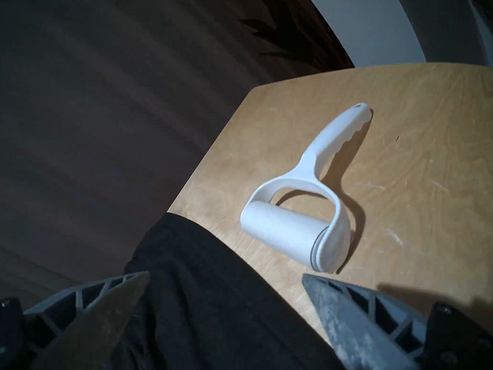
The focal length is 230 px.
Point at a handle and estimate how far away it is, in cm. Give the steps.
Pixel: (347, 123)
Opposite edges: (324, 127), (343, 143)
Span in pixels = sqrt((343 - 324)**2 + (143 - 127)**2) = 25 px
Actual span ~ 2.5 cm
Depth = focal length * actual span / span in pixels = 230 * 2.5 / 25 = 23.0 cm
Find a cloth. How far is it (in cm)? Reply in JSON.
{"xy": [215, 363], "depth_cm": 22.7}
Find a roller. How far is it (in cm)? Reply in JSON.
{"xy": [318, 244], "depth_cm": 17.3}
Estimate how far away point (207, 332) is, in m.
0.253
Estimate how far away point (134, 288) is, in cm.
9.5
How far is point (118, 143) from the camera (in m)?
1.021
